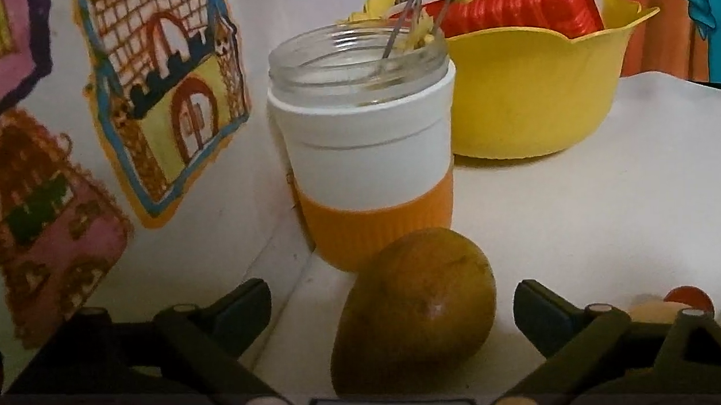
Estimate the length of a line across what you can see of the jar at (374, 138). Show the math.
Real span: about 7.2 cm
Edge pixels: (290, 164), (450, 115)
Apparent span = sqrt((450 - 290)^2 + (164 - 115)^2) = 167 px
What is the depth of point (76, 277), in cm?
8.0
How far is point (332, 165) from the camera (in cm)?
17.1
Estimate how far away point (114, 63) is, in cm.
9.6
